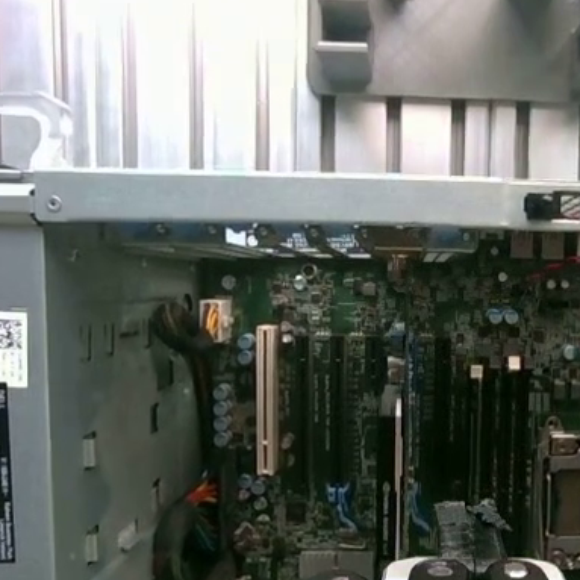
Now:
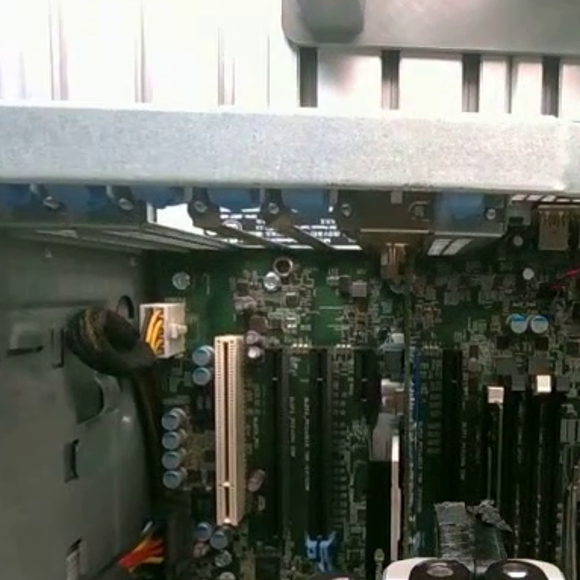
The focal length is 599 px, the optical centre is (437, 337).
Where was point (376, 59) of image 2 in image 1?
[382, 104]
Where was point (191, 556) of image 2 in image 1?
[236, 500]
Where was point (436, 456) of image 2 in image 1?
[430, 422]
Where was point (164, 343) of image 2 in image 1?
[218, 330]
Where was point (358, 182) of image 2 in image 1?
[374, 221]
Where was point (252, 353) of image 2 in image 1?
[285, 339]
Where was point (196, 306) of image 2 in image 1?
[240, 302]
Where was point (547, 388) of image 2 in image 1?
[517, 366]
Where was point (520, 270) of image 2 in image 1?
[496, 274]
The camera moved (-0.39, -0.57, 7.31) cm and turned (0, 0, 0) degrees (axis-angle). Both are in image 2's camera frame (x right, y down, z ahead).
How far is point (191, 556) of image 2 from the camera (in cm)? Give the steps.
Same point in image 1: (236, 500)
Lens distortion: small
With the camera's turn undone = (236, 500) rotated by (0, 0, 0) degrees = (236, 500)
Shift in y = 500 - 556 = -56 px
Pixels from centre = 500 - 337 = 163 px
Depth = (focal length * move down - pixels from centre * move ahead) / shift = (599 * (-0.57) - 163 * 7.31) / (-56) = (-341.43 - 1191.53) / (-56) = -1532.96 / (-56) = 27.4 cm
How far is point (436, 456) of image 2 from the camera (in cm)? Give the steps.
Same point in image 1: (430, 422)
Lens distortion: small
With the camera's turn undone = (430, 422) rotated by (0, 0, 0) degrees = (430, 422)
Shift in y = 422 - 456 = -34 px
Pixels from centre = 422 - 337 = 85 px
Depth = (focal length * move down - pixels from centre * move ahead) / shift = (599 * (-0.57) - 85 * 7.31) / (-34) = (-341.43 - 621.35) / (-34) = -962.78 / (-34) = 28.3 cm
